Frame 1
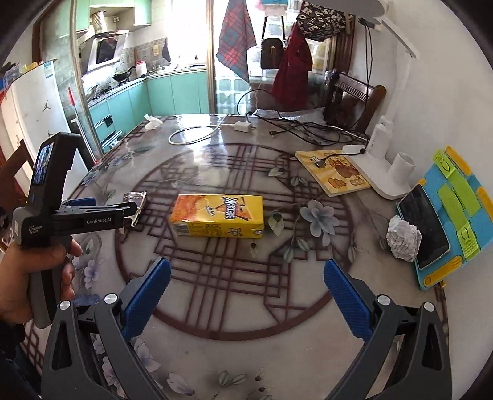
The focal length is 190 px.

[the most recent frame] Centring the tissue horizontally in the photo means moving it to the left.
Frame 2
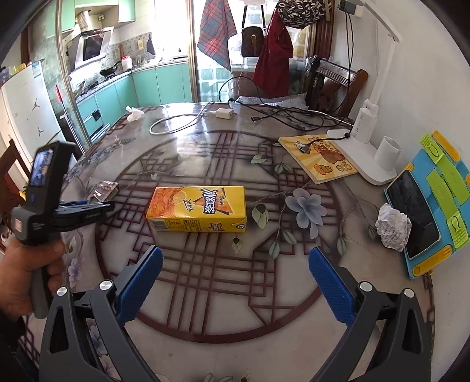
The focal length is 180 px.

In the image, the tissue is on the left.
